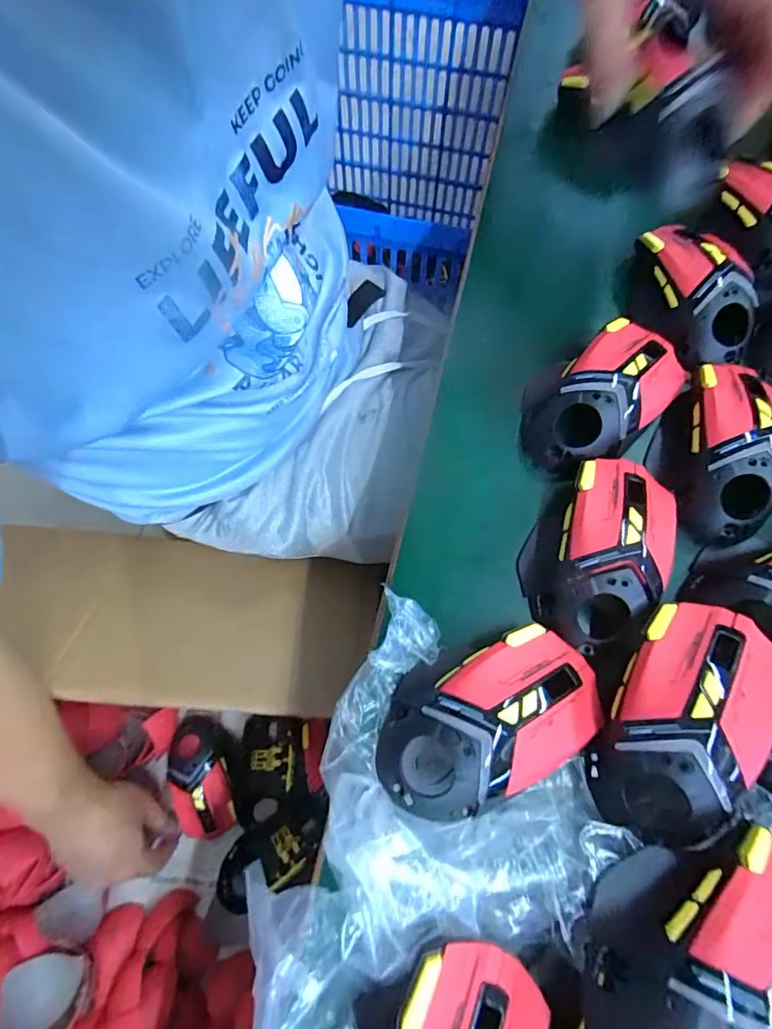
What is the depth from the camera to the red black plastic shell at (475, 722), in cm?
23.1
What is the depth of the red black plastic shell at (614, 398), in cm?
30.4
